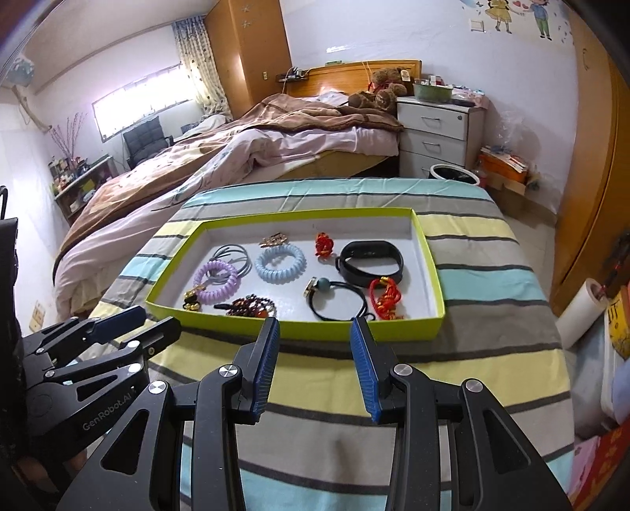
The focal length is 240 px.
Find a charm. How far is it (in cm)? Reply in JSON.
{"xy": [325, 245], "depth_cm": 25.8}
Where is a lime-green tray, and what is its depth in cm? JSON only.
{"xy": [421, 306], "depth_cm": 19.8}
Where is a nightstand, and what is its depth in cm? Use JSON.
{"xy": [440, 133], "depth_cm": 93.7}
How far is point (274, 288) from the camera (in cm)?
24.0
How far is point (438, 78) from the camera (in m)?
1.050
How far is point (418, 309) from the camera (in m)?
0.196
